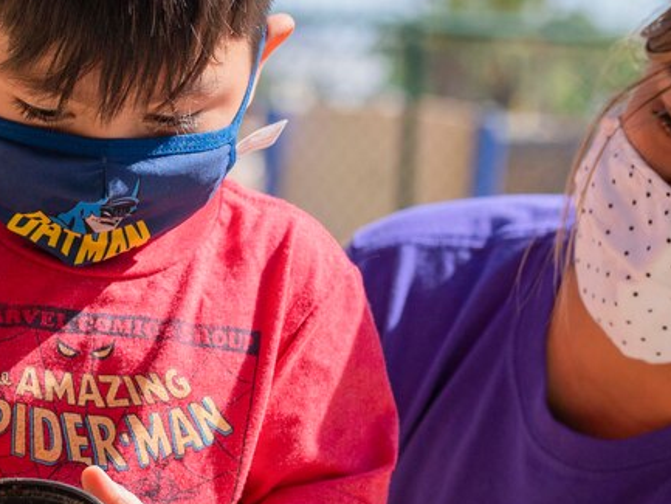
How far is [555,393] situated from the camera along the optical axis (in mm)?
2386

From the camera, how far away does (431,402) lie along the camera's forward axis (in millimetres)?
2401

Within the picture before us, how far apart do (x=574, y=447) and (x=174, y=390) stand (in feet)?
2.58

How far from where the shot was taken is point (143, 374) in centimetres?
165

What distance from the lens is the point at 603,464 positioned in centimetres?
225

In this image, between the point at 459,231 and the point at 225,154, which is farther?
the point at 459,231

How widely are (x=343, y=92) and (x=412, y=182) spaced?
153cm

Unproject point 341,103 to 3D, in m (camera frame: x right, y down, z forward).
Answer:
(0.04, -1.12, 12.94)

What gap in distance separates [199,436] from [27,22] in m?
0.43

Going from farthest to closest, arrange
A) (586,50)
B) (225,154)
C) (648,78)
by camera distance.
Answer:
(586,50)
(648,78)
(225,154)

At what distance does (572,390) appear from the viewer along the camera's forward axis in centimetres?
238

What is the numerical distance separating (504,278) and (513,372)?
176 mm

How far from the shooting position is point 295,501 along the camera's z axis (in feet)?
5.46

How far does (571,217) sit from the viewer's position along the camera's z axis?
2462mm

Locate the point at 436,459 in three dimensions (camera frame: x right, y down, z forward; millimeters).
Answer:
(138, 285, 2363)

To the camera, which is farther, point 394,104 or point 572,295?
point 394,104

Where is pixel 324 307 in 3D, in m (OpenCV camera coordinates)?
(-0.01, 0.06, 1.78)

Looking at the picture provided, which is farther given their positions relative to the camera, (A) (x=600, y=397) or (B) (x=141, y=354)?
(A) (x=600, y=397)

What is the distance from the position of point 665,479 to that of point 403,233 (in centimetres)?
55

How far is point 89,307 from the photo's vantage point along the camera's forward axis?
1657mm

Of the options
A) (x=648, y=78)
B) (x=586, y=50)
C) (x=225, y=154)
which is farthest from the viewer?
(x=586, y=50)

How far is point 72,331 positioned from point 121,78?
0.28 metres

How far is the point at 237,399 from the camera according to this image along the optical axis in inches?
66.0
